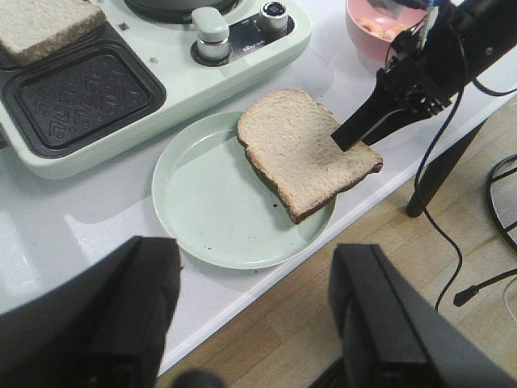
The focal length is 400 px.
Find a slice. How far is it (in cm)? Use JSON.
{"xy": [284, 131], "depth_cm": 41.2}
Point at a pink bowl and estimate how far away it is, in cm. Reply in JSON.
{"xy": [374, 46], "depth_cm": 48.2}
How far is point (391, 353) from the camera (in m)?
0.073
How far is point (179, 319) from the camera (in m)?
0.347
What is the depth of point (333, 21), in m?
0.574
